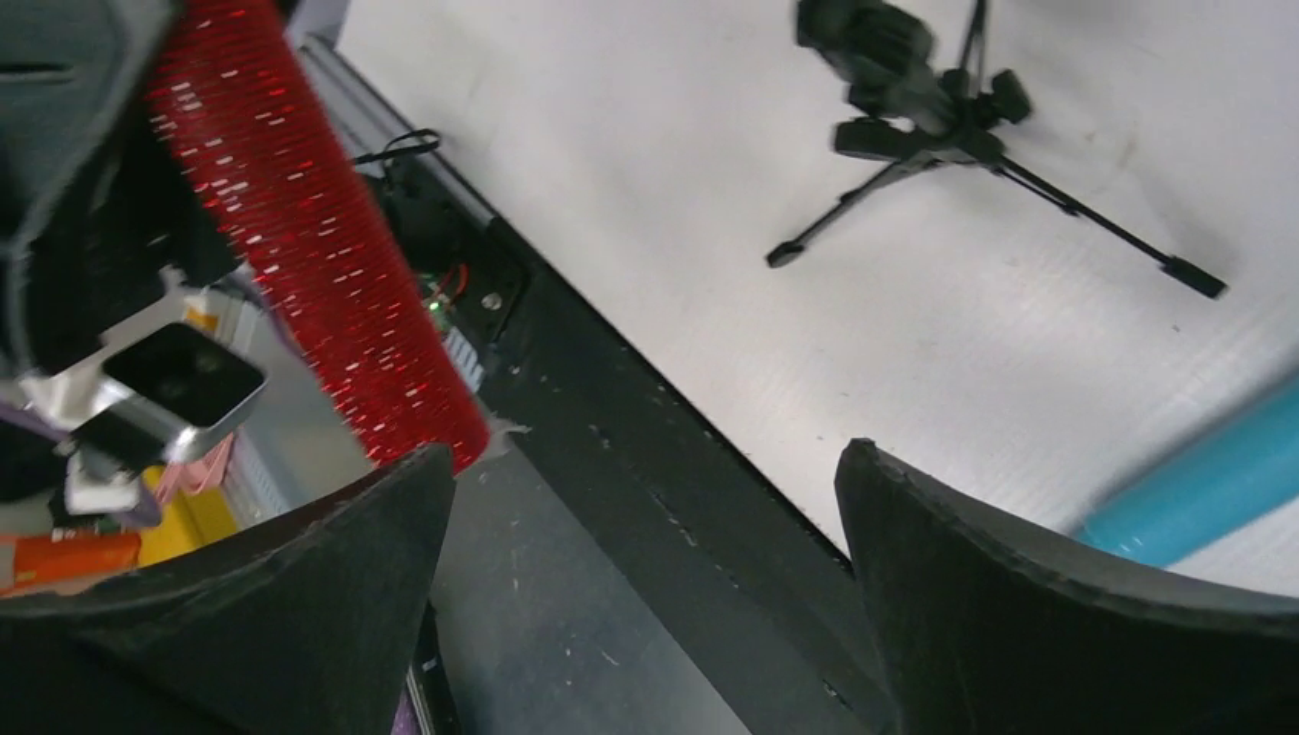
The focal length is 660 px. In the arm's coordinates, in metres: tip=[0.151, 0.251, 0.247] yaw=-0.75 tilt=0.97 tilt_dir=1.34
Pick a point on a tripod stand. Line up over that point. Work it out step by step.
Tripod stand: at (953, 111)
Going straight down, the gripper lands at: (918, 379)
Error right in the image ~ 0.030 m
Error up in the image ~ 0.109 m
Image right, in the arm's axes = (cos(yaw), sin(yaw)) = (cos(-0.75), sin(-0.75)) = (0.732, -0.682)
Image up, in the arm's axes = (-sin(yaw), cos(yaw)) = (0.682, 0.732)
Move = error right * image right + error up * image up = 0.030 * (0.732, -0.682) + 0.109 * (0.682, 0.732) = (0.096, 0.059) m
Target = tip + move = (0.151, 0.251) + (0.096, 0.059) = (0.247, 0.310) m
Length of the move = sqrt(0.096**2 + 0.059**2) = 0.113 m
Lined up to begin with (within 0.02 m)? 0.113 >= 0.02, so no
